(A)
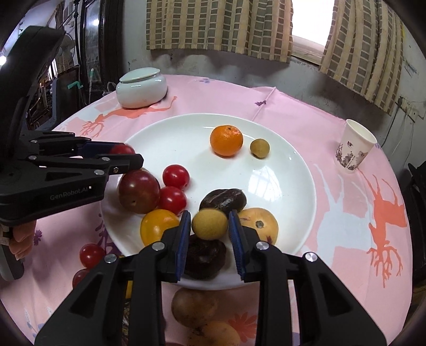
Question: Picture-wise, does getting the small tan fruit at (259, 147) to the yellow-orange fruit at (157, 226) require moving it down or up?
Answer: Down.

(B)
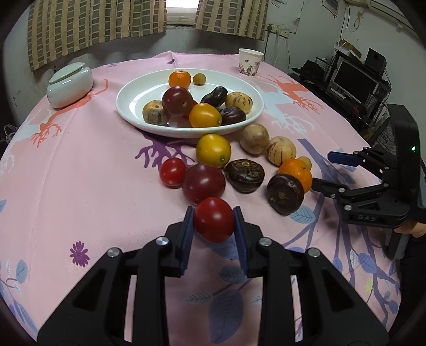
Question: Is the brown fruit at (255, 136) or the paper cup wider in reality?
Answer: The paper cup.

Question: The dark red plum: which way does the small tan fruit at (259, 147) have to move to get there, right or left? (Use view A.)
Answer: Left.

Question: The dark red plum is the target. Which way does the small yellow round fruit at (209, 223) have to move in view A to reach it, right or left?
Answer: Left.

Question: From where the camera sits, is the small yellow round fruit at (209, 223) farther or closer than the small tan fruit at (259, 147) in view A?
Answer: Closer.

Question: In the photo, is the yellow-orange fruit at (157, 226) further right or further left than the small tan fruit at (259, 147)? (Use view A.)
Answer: Left.

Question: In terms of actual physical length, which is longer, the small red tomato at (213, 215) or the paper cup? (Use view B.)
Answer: The paper cup.

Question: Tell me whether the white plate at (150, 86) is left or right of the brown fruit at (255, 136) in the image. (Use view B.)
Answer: Left.

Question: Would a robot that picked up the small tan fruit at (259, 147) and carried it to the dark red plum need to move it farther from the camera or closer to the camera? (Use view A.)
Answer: Closer.

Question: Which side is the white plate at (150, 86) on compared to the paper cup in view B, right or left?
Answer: Left.

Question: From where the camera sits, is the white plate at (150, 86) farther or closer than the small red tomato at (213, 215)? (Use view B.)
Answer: Farther.

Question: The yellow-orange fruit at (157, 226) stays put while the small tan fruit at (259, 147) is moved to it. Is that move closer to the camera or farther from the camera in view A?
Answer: Closer.

